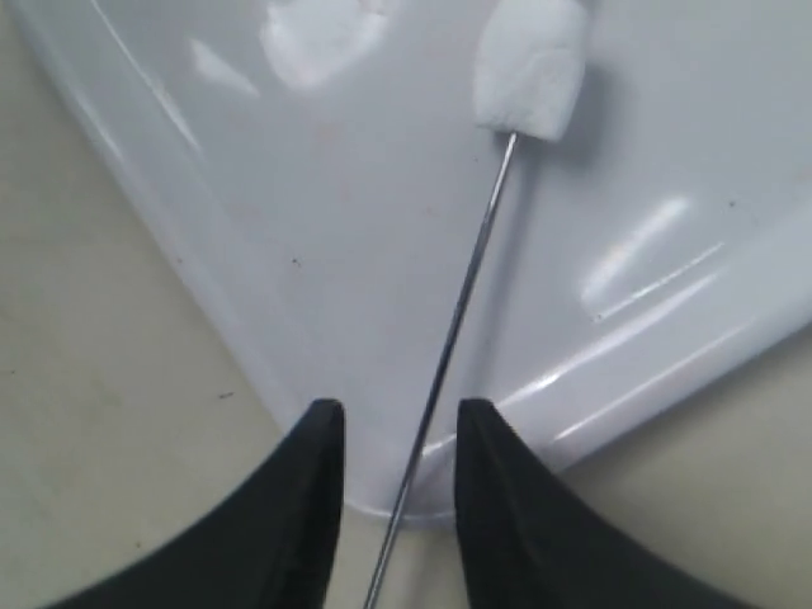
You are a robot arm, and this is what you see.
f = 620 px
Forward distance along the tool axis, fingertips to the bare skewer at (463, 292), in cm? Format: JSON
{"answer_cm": 3.4}
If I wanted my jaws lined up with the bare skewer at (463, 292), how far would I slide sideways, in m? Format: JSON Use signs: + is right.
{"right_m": 0.015}
